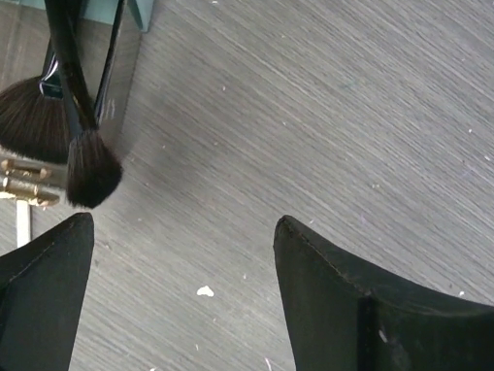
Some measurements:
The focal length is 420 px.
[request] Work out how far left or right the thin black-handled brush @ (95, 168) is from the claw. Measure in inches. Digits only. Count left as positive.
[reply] 1.5
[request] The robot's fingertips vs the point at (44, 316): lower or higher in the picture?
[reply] higher
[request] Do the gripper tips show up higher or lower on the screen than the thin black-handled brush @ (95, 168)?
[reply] lower
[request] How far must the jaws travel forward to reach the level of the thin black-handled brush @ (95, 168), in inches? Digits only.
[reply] 1.6
